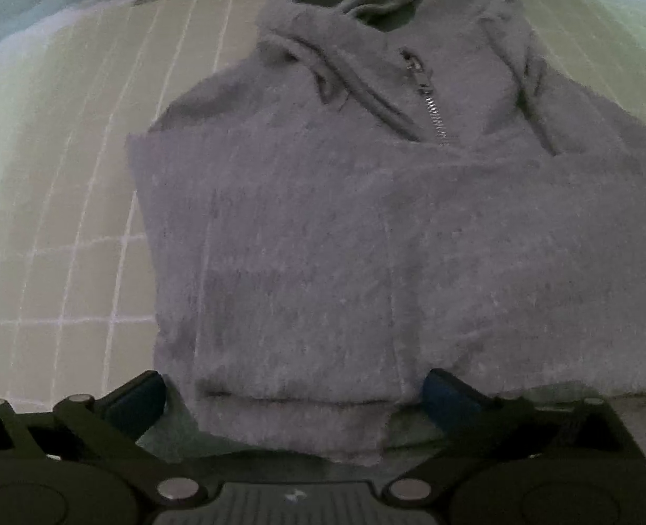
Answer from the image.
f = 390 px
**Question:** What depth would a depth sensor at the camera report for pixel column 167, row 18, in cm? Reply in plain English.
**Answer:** About 29.7 cm from the camera.

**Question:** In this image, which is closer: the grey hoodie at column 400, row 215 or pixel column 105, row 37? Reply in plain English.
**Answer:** The grey hoodie at column 400, row 215, by the look of it.

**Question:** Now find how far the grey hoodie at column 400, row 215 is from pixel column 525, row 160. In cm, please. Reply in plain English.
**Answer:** That's roughly 7.7 cm.

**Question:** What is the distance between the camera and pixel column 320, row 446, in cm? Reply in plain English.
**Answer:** Roughly 13.4 cm.

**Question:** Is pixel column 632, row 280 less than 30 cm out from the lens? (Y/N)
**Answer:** Y

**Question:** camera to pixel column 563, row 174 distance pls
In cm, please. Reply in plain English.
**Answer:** Pixel column 563, row 174 sits about 17.1 cm away.

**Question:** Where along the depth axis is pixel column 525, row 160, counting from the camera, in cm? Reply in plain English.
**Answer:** Looks like 17.7 cm.

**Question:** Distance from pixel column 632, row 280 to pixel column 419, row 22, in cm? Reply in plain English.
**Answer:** I get 22.9 cm.

